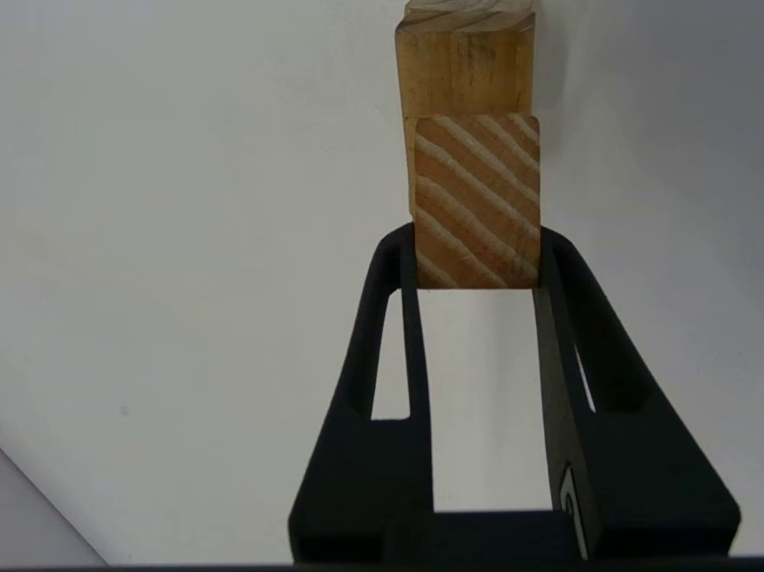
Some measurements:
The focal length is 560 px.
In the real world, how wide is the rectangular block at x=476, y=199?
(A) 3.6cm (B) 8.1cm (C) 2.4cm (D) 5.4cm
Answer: C
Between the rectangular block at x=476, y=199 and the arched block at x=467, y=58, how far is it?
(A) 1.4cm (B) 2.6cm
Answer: B
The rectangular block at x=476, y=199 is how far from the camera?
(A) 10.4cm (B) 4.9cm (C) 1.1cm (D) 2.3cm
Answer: A
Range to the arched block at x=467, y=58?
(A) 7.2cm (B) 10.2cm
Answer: B
